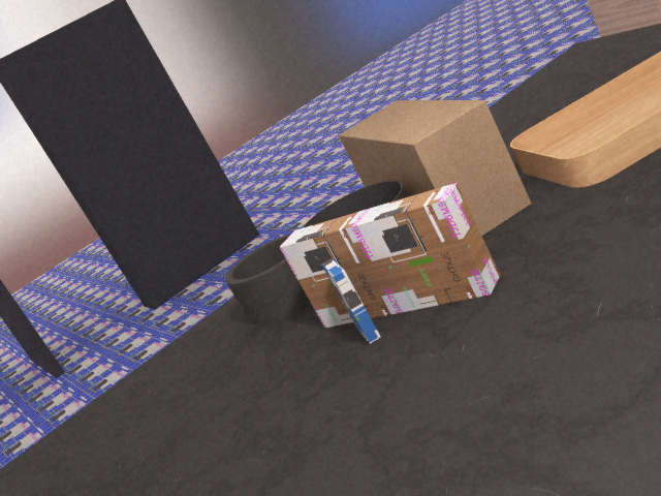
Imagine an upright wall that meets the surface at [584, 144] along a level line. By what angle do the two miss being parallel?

90°.

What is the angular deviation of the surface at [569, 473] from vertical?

90°.

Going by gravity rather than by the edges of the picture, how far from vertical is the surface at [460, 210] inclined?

0°.

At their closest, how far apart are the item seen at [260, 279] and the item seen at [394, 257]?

5 cm.

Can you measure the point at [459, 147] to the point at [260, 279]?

22 cm.

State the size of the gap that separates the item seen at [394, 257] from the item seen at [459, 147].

6 cm.

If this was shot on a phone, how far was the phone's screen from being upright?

18°.

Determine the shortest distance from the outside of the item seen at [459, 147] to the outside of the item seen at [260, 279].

9 cm.

